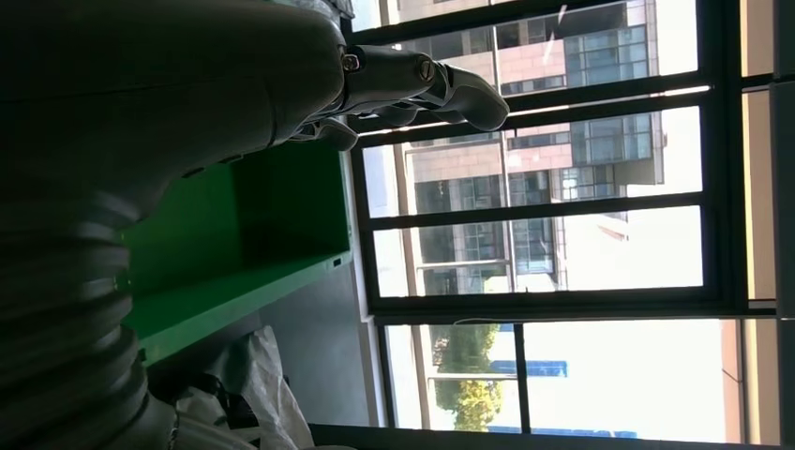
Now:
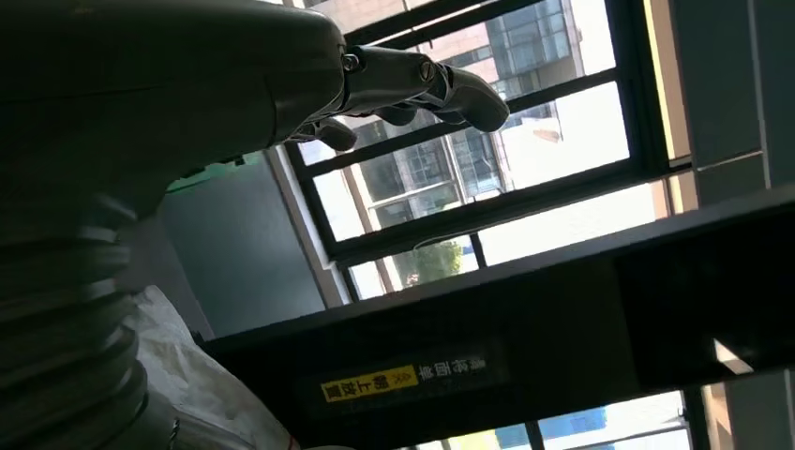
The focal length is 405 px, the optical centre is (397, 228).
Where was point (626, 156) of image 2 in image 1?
[700, 283]
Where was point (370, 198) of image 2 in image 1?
[421, 258]
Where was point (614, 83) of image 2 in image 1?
[697, 207]
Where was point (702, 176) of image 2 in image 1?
[785, 328]
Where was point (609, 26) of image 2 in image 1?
[702, 151]
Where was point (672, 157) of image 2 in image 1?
[752, 297]
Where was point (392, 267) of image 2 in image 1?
[426, 334]
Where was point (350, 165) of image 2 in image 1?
[410, 227]
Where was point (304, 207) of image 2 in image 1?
[358, 256]
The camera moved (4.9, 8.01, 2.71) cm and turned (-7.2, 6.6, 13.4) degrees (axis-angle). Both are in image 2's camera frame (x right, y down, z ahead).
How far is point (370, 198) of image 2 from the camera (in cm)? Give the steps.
Same point in image 1: (421, 258)
Lens distortion: small
Without the rotation = (421, 258) rotated by (7.2, -6.6, -13.4) degrees = (375, 207)
Parallax in y = 207 - 198 = 9 px, too small to triangulate
Depth by eye ≈ 260.7 cm
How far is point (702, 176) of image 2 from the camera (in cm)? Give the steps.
Same point in image 1: (785, 328)
Lens distortion: small
Without the rotation = (785, 328) rotated by (7.2, -6.6, -13.4) degrees = (707, 192)
Parallax in y = 192 - 176 = 16 px
Pixels from centre = 192 - 228 = -36 px
Depth = (focal length * move down - pixels from centre * move ahead) / parallax = (405 * 8.01 - (-36) * 2.71) / 16 = (3244.05 - (-97.56)) / 16 = 3341.61 / 16 = 208.9 cm
